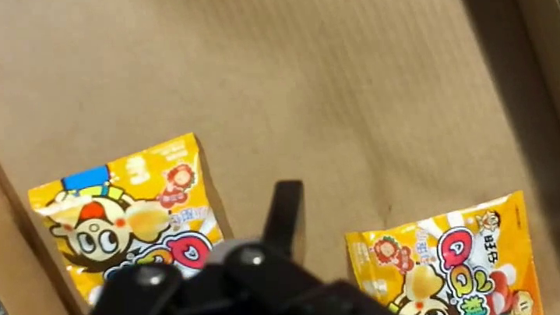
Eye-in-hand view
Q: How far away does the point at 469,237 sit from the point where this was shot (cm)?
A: Around 33.5 cm.
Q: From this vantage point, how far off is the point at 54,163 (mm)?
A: Around 342 mm.
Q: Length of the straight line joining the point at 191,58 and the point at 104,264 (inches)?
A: Around 4.9 in.
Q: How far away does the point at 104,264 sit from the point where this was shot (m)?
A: Around 0.333 m.
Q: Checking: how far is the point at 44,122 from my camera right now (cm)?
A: Around 33.8 cm.
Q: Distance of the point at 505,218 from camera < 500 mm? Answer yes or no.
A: Yes.
